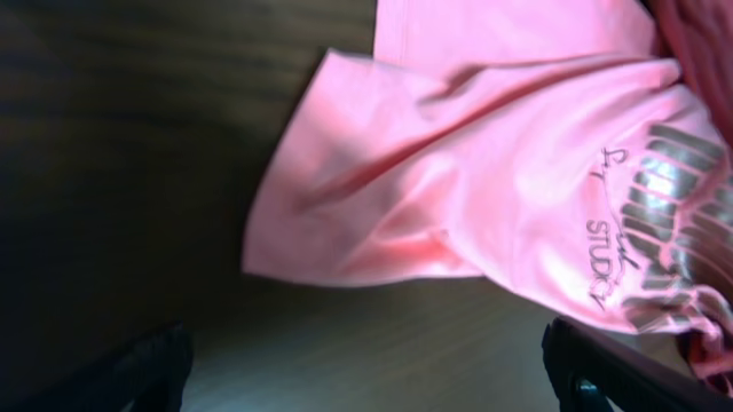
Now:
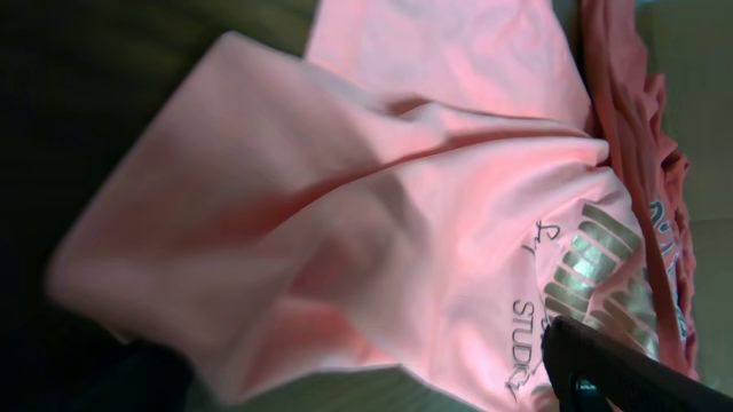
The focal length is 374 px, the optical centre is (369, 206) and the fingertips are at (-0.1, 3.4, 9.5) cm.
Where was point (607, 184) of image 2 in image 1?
[676, 102]
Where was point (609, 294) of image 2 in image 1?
[697, 208]
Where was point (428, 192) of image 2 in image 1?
[492, 142]
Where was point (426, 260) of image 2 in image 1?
[497, 194]
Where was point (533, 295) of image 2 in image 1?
[606, 215]
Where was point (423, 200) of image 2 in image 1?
[488, 149]
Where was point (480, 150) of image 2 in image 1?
[535, 97]
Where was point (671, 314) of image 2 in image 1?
out of view
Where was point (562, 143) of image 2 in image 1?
[620, 72]
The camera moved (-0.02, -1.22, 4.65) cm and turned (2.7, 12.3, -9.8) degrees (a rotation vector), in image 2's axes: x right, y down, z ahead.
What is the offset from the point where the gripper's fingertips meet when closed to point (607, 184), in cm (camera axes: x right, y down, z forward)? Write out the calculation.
Same point in image 1: (676, 102)
Lens distortion: small
Without the rotation = (676, 102) rotated by (-2.7, -12.3, 9.8) degrees = (568, 173)
Disparity in x = 568 − 607 = -39 px
Pixels from centre = 568 − 369 = 199 px
Depth = (focal length × move right − pixels from centre × move ahead) / disparity = (374 × (-0.02) − 199 × 4.65) / (-39) = (-7.48 − 925.35) / (-39) = -932.83 / (-39) = 23.9 cm
Right of the camera ≈ 15.4 cm
Down from the camera ≈ -1.4 cm
From the fingertips = (right, down, depth) − fingertips = (15.4, -1.4, 23.9) − (-0.1, 3.4, 9.5) = (15.5, -4.8, 14.4) cm
If I closed now, would that point be between the fingertips? no
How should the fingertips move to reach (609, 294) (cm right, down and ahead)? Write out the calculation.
Same point in image 1: (697, 208)
Lens distortion: small
Without the rotation = (697, 208) rotated by (-2.7, -12.3, 9.8) degrees = (572, 266)
Disparity in x = 572 − 609 = -37 px
Pixels from centre = 572 − 369 = 203 px
Depth = (focal length × move right − pixels from centre × move ahead) / disparity = (374 × (-0.02) − 203 × 4.65) / (-37) = (-7.48 − 943.95) / (-37) = -951.43 / (-37) = 25.7 cm
Right of the camera ≈ 16.8 cm
Down from the camera ≈ 6.1 cm
From the fingertips = (right, down, depth) − fingertips = (16.8, 6.1, 25.7) − (-0.1, 3.4, 9.5) = (16.9, 2.7, 16.2) cm
If I closed now, would that point be between the fingertips? no
